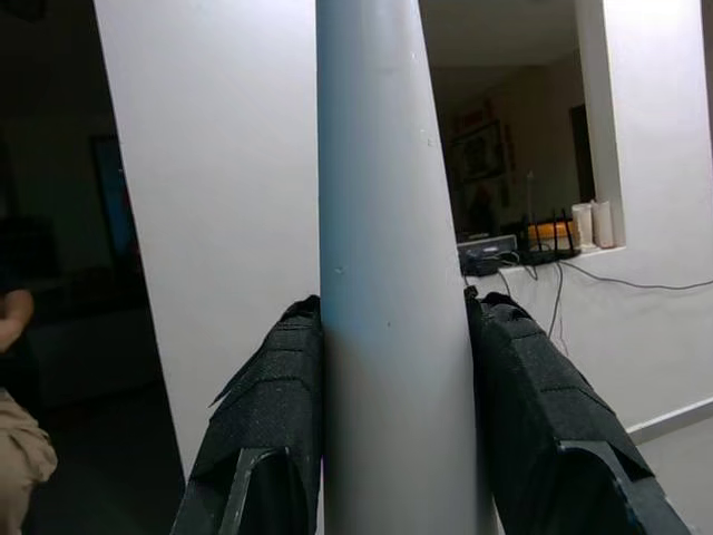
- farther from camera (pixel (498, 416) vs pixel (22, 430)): Pixel (22, 430).
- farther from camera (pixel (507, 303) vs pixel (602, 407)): Pixel (507, 303).
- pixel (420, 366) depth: 8.1 centimeters.
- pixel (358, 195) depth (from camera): 9.0 centimeters.
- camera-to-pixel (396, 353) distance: 8.2 centimeters.
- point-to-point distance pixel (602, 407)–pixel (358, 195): 5.5 centimeters.
